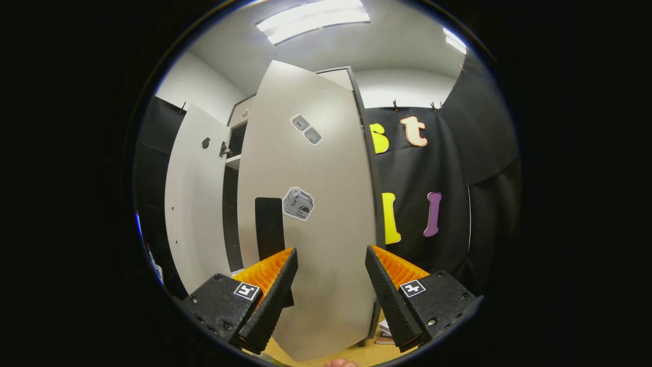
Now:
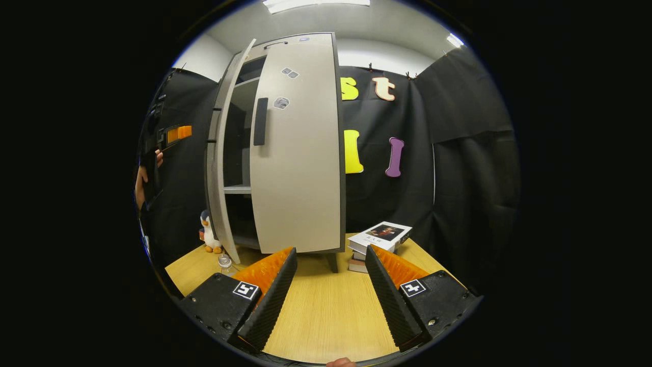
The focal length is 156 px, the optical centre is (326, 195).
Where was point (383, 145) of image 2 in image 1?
[421, 204]
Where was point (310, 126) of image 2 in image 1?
[341, 244]
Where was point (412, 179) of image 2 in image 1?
[449, 232]
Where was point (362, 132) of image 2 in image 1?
[398, 193]
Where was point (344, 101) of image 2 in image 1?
[376, 155]
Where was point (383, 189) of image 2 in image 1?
[420, 252]
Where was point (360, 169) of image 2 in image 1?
[398, 238]
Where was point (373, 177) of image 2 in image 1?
[410, 243]
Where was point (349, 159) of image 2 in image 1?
[388, 229]
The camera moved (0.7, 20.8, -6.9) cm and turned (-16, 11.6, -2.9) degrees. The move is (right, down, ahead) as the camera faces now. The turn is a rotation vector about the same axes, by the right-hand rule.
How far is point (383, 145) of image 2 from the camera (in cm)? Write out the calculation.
Match in image 1: (421, 204)
Lens distortion: too large to triangulate
Estimated depth: about 82.7 cm
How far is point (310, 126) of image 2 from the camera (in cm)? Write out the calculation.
Match in image 1: (341, 244)
Lens distortion: too large to triangulate
Estimated depth: about 33.0 cm
